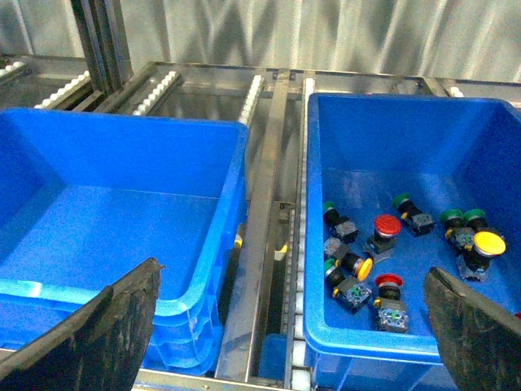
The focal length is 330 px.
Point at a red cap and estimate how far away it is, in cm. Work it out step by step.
Pixel: (387, 224)
Endpoints: (374, 224), (400, 224)
Apparent span = 400 - 374 = 26 px
True span ≈ 4.1 cm
Depth = focal length · true span / apparent span = 330 · 4.1 / 26 = 52.0 cm
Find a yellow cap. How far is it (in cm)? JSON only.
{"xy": [487, 242], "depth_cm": 46.8}
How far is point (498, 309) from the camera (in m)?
0.080
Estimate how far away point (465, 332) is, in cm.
8.2
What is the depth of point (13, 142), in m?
0.583
